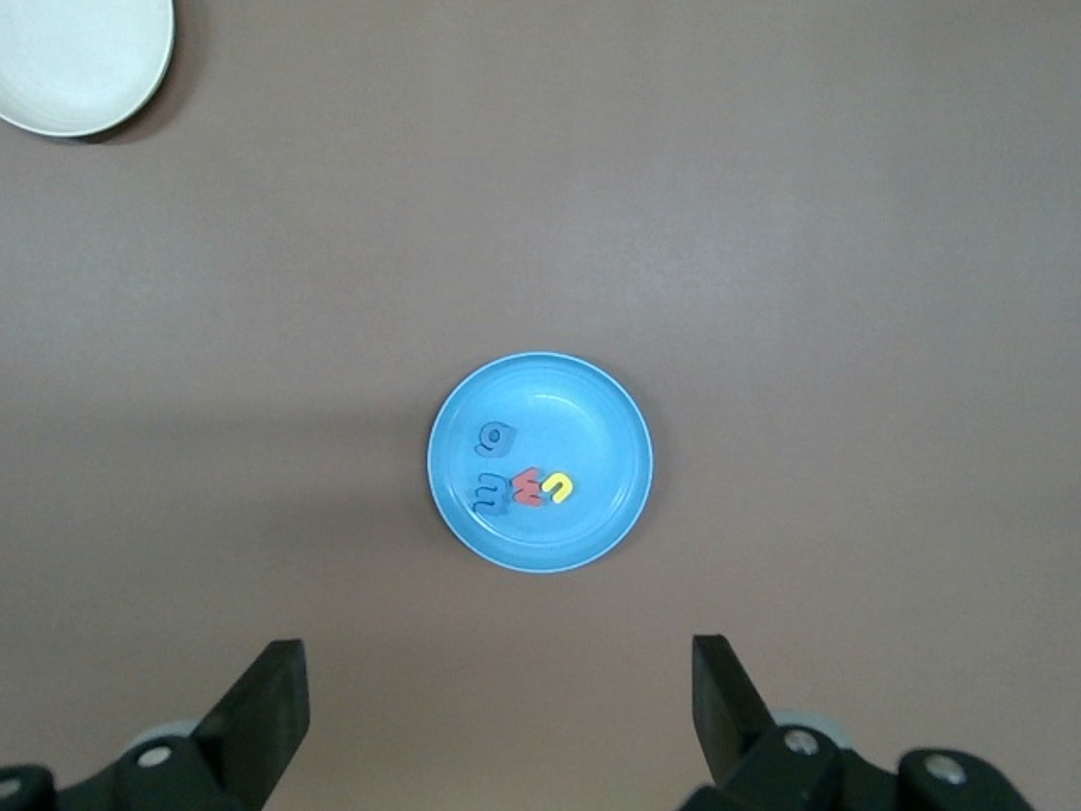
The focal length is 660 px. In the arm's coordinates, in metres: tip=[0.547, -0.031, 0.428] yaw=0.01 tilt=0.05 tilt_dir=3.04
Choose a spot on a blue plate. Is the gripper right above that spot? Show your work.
Blue plate: at (537, 448)
Where the gripper would land: (549, 422)
Error right in the picture ≈ -0.011 m
Error up in the picture ≈ -0.024 m
Picture right, in the arm's axes = (cos(yaw), sin(yaw)) = (cos(0.01), sin(0.01)) = (1.000, 0.010)
Picture up, in the arm's axes = (-sin(yaw), cos(yaw)) = (-0.010, 1.000)
Move = error right · picture right + error up · picture up = -0.011 · (1.000, 0.010) + (-0.024) · (-0.010, 1.000) = (-0.011, -0.024) m
New position = tip + move = (0.547, -0.031) + (-0.011, -0.024) = (0.536, -0.055) m
Distance to move = √((-0.011)² + (-0.024)²) = 0.026 m
Lined up (within 0.02 m)? 0.026 ≥ 0.02, so no
